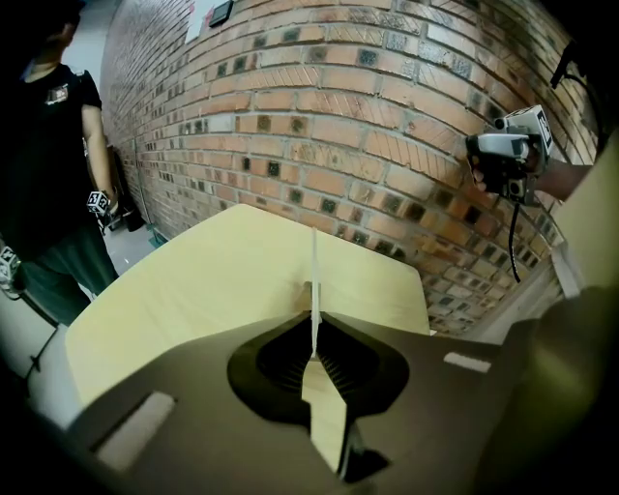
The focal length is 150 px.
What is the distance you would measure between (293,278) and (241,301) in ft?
0.341

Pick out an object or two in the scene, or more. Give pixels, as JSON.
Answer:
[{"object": "card", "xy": [314, 272]}]

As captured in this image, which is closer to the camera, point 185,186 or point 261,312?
point 261,312

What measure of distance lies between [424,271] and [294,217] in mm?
438

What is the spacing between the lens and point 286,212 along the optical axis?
438 millimetres

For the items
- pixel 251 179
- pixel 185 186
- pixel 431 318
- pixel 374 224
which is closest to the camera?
pixel 374 224

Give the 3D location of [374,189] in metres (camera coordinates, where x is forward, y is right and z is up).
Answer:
(0.317, 0.149, 0.123)

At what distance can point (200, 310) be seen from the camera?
186mm

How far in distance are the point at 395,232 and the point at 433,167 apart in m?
0.184

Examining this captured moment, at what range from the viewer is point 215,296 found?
0.696ft

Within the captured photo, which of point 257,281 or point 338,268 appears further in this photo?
point 338,268

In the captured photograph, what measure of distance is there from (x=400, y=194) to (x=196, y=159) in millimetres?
704

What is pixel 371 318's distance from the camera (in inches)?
9.35

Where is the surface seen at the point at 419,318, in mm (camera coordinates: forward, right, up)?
(243, 225, -161)

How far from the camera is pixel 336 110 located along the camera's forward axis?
0.809ft

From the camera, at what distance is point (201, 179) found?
0.485 metres

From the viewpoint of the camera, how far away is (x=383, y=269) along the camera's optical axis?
346 millimetres

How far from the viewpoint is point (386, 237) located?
0.372 meters
